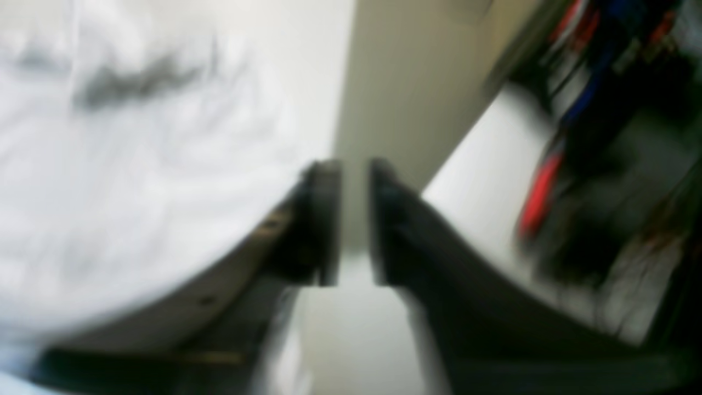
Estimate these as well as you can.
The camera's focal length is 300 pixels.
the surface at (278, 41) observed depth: 332 mm
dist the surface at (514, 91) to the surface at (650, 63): 138 mm
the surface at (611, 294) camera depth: 287 mm
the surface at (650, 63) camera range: 320 mm
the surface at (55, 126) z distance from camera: 281 mm
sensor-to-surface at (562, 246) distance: 296 mm
